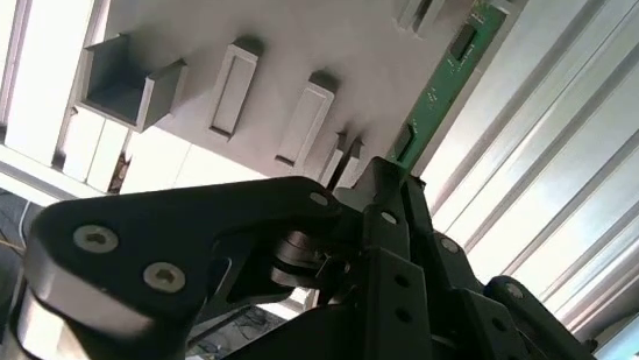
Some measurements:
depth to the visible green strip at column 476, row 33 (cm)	16
